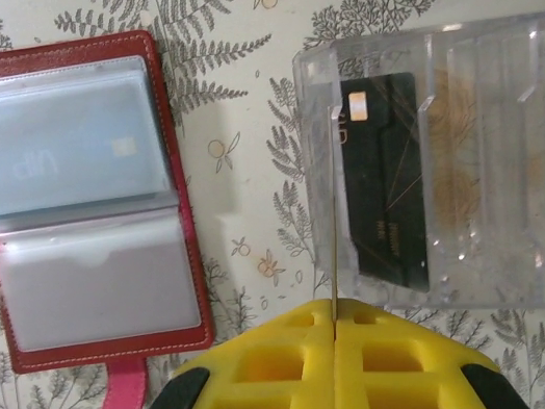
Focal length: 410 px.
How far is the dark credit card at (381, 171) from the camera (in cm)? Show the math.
True size: about 8.2 cm
Endpoints: (375, 77), (390, 282)
Size in the image = sqrt((390 - 375)^2 + (282 - 77)^2) = 206 px
Distance from the camera = focal length * true size / size in the image = 410 * 8.2 / 206 = 16.3 cm
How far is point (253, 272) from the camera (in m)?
0.206
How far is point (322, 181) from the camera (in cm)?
19.7
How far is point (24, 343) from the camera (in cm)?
20.3
